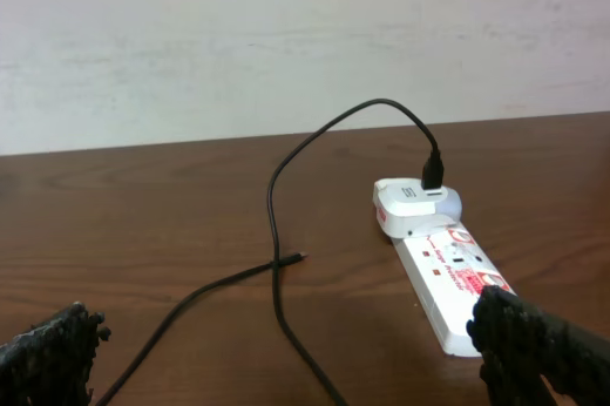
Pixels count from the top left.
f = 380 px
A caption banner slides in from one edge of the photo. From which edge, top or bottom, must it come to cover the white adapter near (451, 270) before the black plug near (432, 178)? bottom
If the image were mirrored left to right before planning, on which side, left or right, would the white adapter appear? left
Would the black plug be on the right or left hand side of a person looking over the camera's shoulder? right
